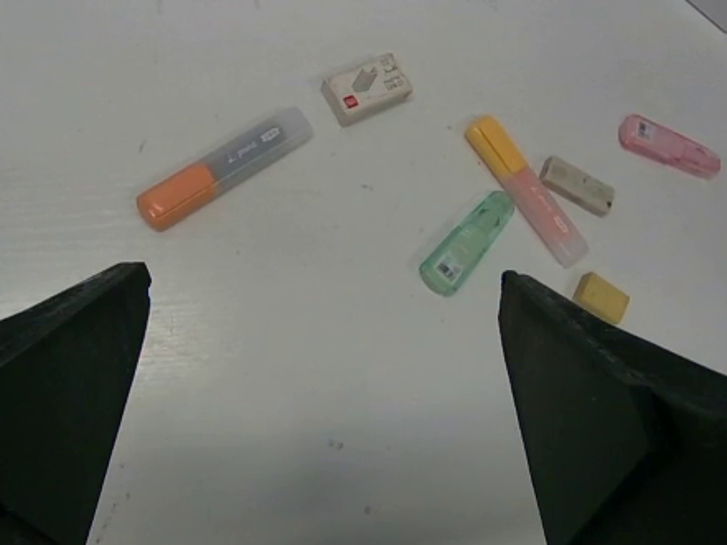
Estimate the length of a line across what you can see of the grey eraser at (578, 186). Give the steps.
Actual size ≈ 5.6 cm
Endpoints: (543, 166), (610, 205)
Size in the image = √((610 − 543)² + (205 − 166)²) = 78 px
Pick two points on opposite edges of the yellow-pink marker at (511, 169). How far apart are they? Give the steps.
Actual size ≈ 11.9 cm
Endpoints: (474, 120), (579, 259)
Size in the image = √((579 − 474)² + (259 − 120)²) = 174 px
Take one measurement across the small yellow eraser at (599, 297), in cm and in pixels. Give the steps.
Actual size ≈ 3.6 cm
Endpoints: (577, 283), (623, 312)
Size in the image = √((623 − 577)² + (312 − 283)²) = 54 px
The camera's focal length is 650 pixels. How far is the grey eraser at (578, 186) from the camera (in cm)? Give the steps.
Depth = focal length × actual size ÷ size in the image = 650 × 5.6 ÷ 78 = 46.7 cm
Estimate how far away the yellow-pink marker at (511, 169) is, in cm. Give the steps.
Depth = focal length × actual size ÷ size in the image = 650 × 11.9 ÷ 174 = 44.5 cm
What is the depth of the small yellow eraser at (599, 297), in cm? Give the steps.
Depth = focal length × actual size ÷ size in the image = 650 × 3.6 ÷ 54 = 43.3 cm
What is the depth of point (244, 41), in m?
0.431
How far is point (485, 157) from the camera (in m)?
0.445
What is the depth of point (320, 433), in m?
0.373
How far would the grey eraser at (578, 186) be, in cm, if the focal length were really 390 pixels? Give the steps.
Depth = focal length × actual size ÷ size in the image = 390 × 5.6 ÷ 78 = 28.0 cm
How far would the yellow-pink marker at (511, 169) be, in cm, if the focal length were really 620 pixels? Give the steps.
Depth = focal length × actual size ÷ size in the image = 620 × 11.9 ÷ 174 = 42.4 cm
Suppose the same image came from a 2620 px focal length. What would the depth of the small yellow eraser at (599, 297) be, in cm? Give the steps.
Depth = focal length × actual size ÷ size in the image = 2620 × 3.6 ÷ 54 = 174.7 cm
